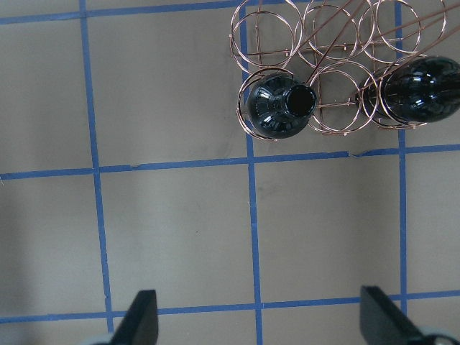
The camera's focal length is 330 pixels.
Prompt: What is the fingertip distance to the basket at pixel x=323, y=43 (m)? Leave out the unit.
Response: 0.443

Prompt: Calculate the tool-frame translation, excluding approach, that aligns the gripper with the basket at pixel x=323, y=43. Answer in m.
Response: right 0.126, then up 0.221

